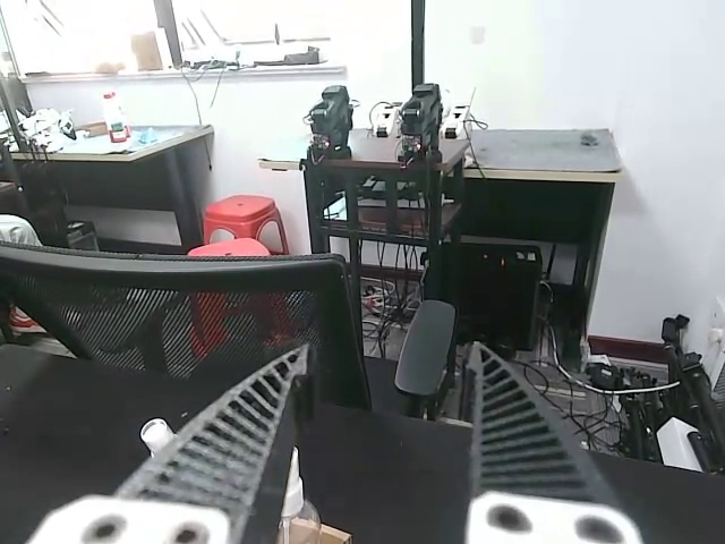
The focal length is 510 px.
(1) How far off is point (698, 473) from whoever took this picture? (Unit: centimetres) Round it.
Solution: 46 cm
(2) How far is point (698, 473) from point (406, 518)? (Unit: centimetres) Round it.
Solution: 27 cm
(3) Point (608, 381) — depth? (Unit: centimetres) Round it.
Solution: 150 cm
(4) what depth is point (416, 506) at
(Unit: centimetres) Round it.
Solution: 44 cm
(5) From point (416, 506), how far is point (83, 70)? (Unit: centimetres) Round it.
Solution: 251 cm
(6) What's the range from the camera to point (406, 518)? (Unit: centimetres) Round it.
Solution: 44 cm
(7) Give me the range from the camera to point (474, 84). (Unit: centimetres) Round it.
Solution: 166 cm
